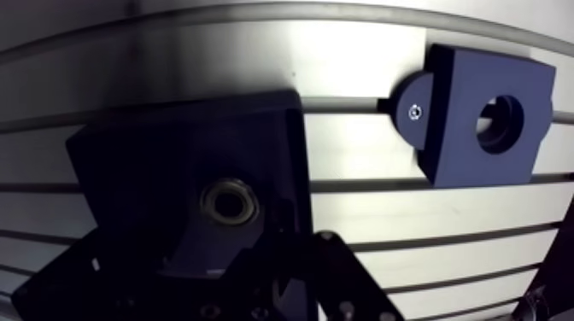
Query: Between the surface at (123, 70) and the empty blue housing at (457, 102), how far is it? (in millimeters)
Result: 176 mm.
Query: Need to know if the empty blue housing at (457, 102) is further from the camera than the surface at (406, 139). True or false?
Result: False.
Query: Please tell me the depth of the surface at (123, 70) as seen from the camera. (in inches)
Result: 6.3 in.
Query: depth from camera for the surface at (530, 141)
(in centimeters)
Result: 15.2 cm.
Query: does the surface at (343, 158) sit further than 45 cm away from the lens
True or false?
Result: False.
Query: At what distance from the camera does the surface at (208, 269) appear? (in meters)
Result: 0.211 m.
